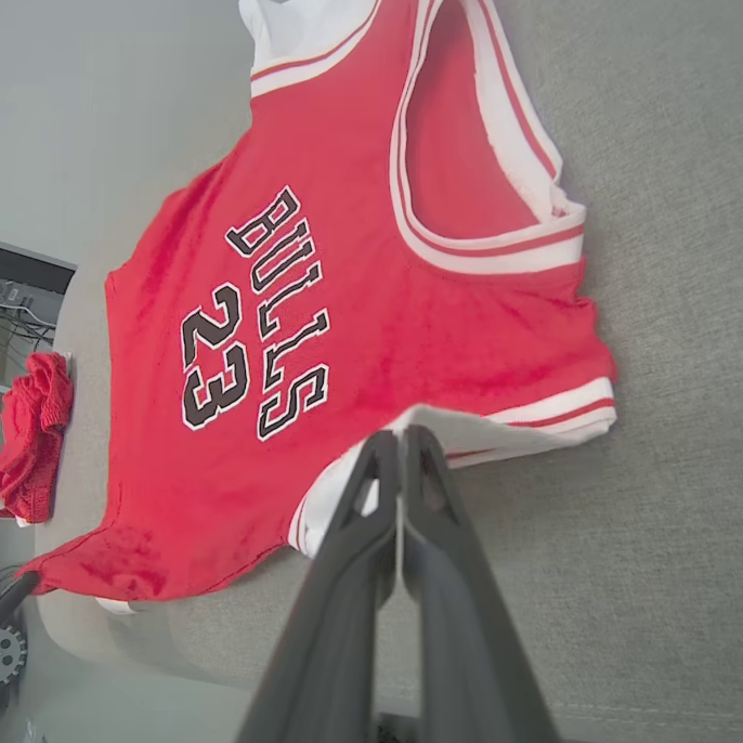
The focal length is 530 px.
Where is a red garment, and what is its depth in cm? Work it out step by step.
Pixel: (15, 481)
Opposite edges: (10, 516), (42, 353)
Span in pixels = √((42 - 10)² + (516 - 353)²) = 166 px
Real span ≈ 18.2 cm
Distance from the camera = focal length · real span / span in pixels = 530 · 18.2 / 166 = 58.1 cm
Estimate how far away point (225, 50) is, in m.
0.70
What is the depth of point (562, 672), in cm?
18.4
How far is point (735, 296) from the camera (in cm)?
16.6
